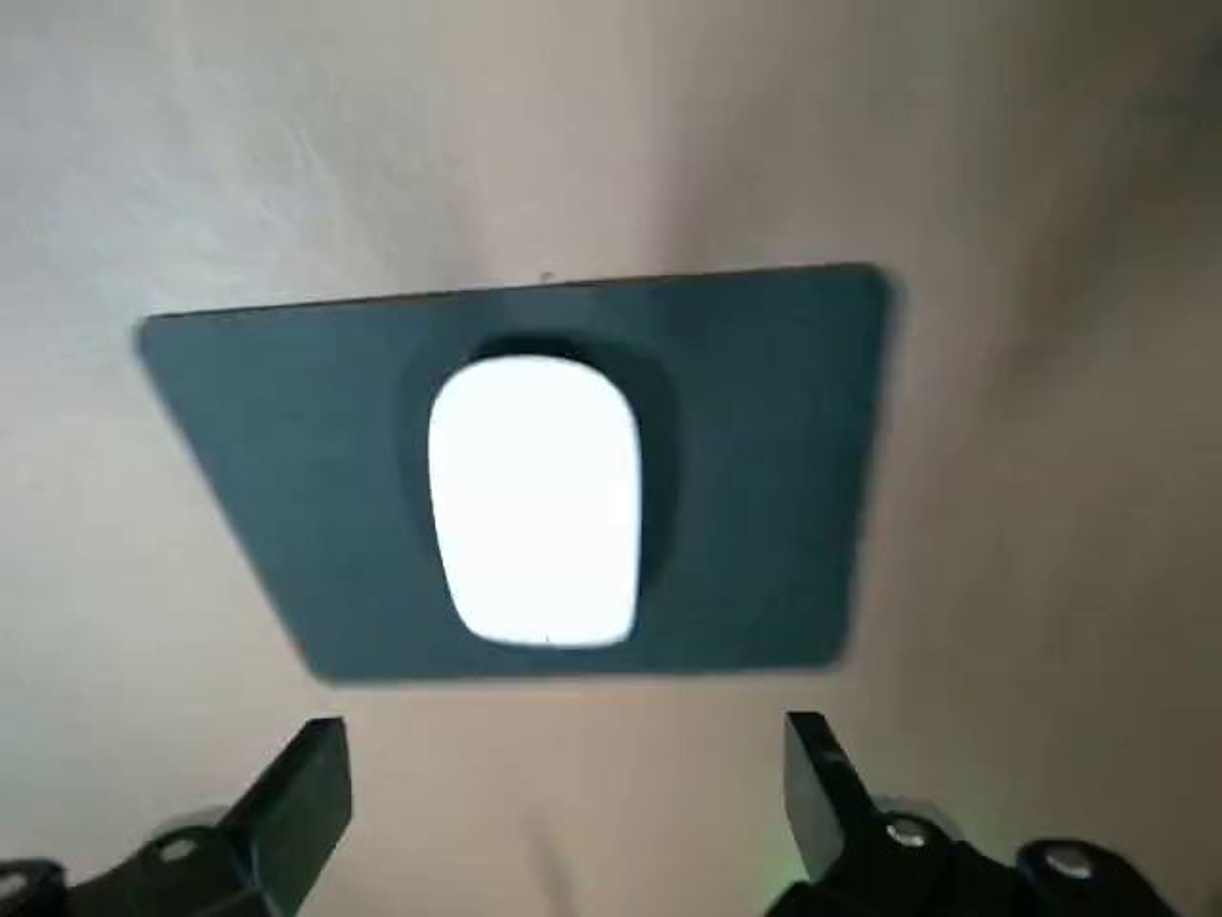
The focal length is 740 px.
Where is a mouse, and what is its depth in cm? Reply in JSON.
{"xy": [531, 434], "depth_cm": 18.8}
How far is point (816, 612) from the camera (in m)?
0.253
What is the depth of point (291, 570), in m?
0.245
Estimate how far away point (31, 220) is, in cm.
17.3
